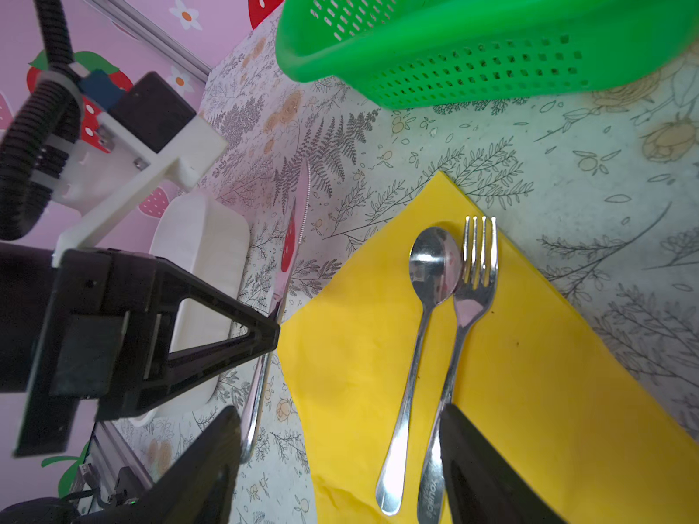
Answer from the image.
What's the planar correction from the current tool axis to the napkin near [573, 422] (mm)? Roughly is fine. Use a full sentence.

In the end effector's frame, pointing the fingers straight at the napkin near [573, 422] calls for a shift of 105 millimeters to the right and 34 millimeters down.

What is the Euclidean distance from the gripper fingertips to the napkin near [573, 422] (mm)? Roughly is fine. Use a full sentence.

The napkin is located 113 millimeters from the end effector's fingertips.

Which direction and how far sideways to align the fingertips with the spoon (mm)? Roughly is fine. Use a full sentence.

With respect to the gripper tips, the lateral displacement of the spoon is 61 millimeters to the right.

